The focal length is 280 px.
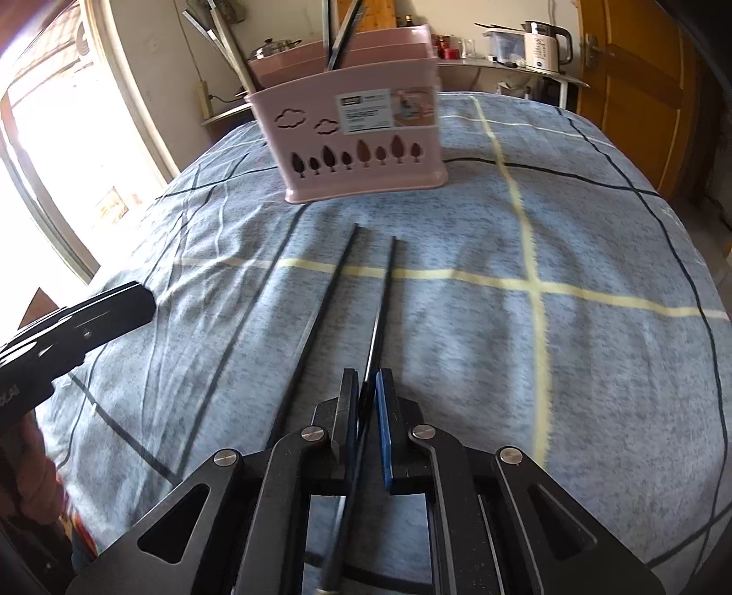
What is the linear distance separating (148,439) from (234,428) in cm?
7.3

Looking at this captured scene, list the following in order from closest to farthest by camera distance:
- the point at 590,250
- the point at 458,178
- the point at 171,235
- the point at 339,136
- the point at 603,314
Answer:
the point at 603,314 → the point at 590,250 → the point at 339,136 → the point at 458,178 → the point at 171,235

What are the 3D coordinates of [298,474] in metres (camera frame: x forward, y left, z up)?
(0.060, 0.016, -0.042)

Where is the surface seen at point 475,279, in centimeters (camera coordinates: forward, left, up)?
(14.8, -6.2, 1.6)

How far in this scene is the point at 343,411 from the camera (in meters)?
0.09

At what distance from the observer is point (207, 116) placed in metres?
1.08

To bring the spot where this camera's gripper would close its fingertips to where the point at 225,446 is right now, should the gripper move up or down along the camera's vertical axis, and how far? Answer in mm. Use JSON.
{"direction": "down", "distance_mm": 35}

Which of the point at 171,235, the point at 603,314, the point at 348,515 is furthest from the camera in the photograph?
the point at 171,235

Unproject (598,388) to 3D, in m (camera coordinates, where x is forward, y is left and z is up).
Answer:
(0.097, -0.113, -0.039)

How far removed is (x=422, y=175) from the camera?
0.21 m

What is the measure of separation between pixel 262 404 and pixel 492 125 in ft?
1.29

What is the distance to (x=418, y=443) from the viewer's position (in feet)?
0.24

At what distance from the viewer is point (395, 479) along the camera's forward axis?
6.4 cm

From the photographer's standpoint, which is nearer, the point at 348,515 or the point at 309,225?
the point at 348,515

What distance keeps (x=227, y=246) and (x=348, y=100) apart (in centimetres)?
15.1

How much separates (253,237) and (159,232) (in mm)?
185

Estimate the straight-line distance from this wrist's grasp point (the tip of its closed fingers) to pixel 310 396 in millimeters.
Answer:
27

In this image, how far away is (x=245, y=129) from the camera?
0.49m

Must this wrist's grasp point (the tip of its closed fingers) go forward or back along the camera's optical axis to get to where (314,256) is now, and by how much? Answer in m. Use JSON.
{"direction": "forward", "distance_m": 0.054}

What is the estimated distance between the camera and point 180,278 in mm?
205

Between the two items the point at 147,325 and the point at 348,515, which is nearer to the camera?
the point at 348,515

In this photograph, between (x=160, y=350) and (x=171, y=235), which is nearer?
(x=160, y=350)

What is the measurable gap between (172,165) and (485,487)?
161.3 centimetres

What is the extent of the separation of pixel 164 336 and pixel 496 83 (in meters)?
1.66

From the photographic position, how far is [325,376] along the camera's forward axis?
0.436 feet

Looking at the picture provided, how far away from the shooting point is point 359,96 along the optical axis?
158 millimetres

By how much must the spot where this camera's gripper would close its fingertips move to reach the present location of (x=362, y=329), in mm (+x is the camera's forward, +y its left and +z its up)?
(16, 2, 25)
